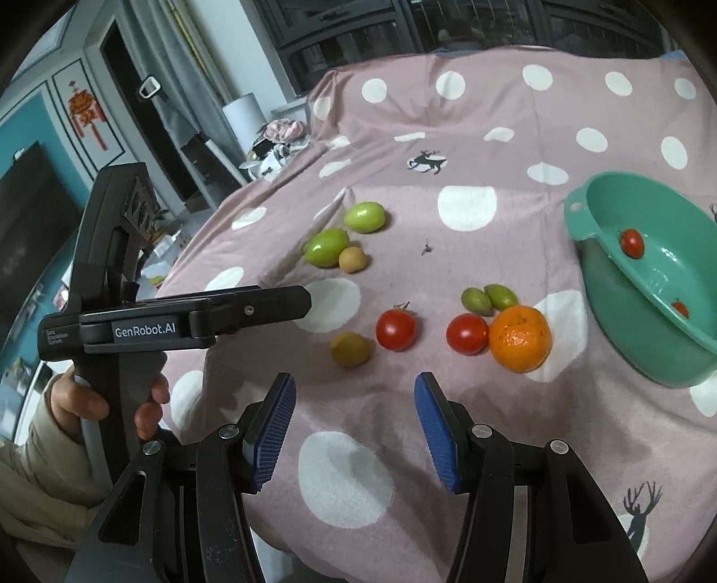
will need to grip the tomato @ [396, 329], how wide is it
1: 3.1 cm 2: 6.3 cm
1
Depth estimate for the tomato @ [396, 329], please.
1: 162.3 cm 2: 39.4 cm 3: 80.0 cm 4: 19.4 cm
4
